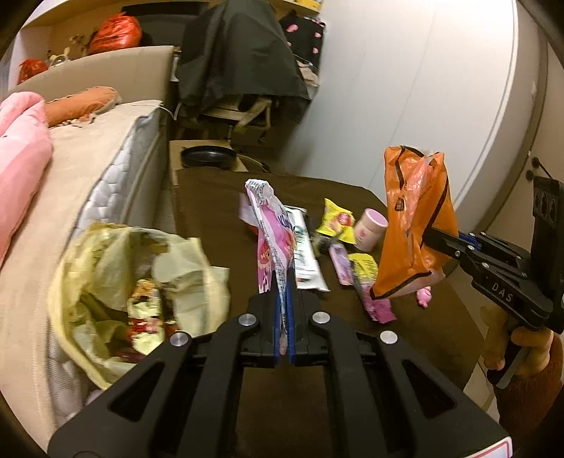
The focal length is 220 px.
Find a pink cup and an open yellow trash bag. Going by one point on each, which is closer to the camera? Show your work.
Pink cup: at (370, 229), depth ≈ 36.3 cm
Open yellow trash bag: at (116, 282), depth ≈ 22.3 cm
Depths: 22.3 < 36.3
Closer to the camera: open yellow trash bag
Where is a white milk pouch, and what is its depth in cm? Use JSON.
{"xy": [304, 254], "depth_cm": 28.7}
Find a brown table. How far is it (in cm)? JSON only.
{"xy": [282, 404], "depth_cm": 15.4}
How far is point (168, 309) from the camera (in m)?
0.242
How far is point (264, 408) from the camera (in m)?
0.148
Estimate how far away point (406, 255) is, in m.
0.138
